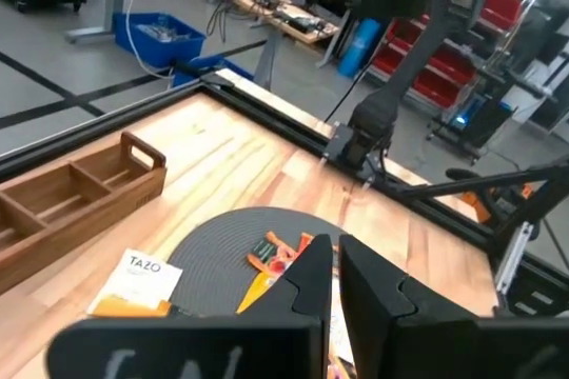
How far must the fingertips go to be at the wooden tray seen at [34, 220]? Report lengths in cm. Number only.
Answer: 34.7
